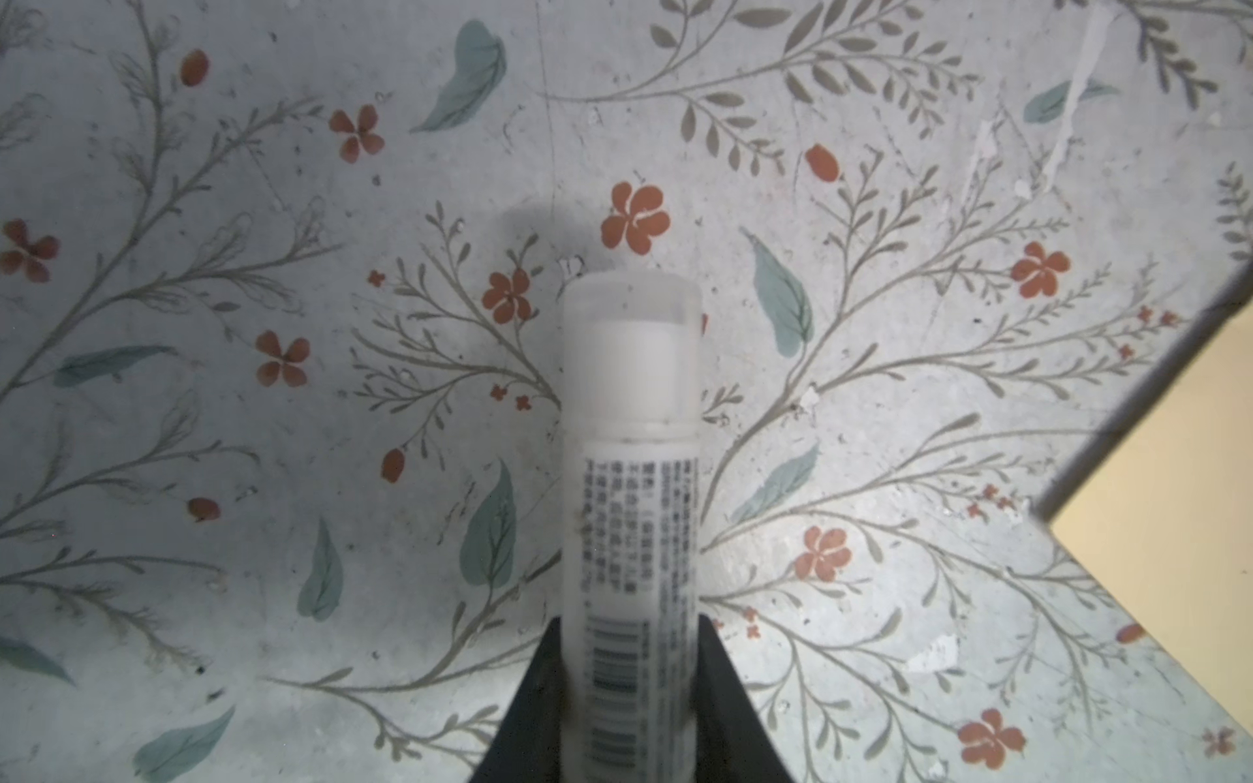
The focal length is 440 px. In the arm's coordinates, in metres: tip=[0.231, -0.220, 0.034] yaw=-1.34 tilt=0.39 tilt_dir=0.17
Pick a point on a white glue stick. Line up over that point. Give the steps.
White glue stick: at (624, 754)
Spot straight below the gripper: (623, 646)
Gap right in the picture: about -0.001 m
Gap up in the picture: about 0.001 m
Picture right, in the arm's axes = (cos(yaw), sin(yaw)) = (cos(-1.34), sin(-1.34)) = (0.229, -0.973)
Picture up, in the arm's axes = (-sin(yaw), cos(yaw)) = (0.973, 0.229)
Move = gap right * picture right + gap up * picture up = -0.001 * (0.229, -0.973) + 0.001 * (0.973, 0.229) = (0.001, 0.001) m
Goal = tip + move = (0.231, -0.220) + (0.001, 0.001) = (0.232, -0.219) m
Length of the move = sqrt(0.001^2 + 0.001^2) = 0.001 m
Already lined up (within 0.02 m)? 0.001 < 0.02, so yes
